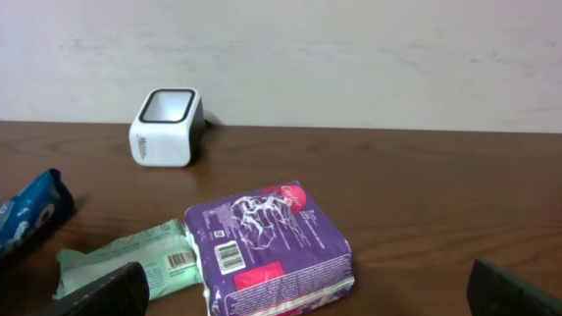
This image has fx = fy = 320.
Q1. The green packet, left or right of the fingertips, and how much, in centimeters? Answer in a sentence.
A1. Relative to the jaws, the side-to-side position of the green packet is 13cm left.

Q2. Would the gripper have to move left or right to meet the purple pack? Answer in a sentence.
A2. Relative to the gripper, the purple pack is on the left.

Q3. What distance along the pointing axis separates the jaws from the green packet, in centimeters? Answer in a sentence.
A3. The forward distance from the fingertips along the tool axis to the green packet is 16cm.

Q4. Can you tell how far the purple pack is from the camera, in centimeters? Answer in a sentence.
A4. The distance between the lens and the purple pack is 24cm.

